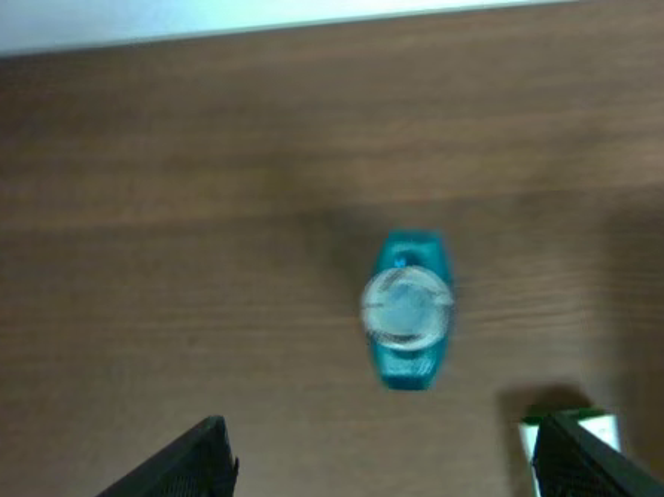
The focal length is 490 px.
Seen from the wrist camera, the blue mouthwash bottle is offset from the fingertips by 0.7 centimeters right.
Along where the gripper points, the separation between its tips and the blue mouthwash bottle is 8.5 centimeters.
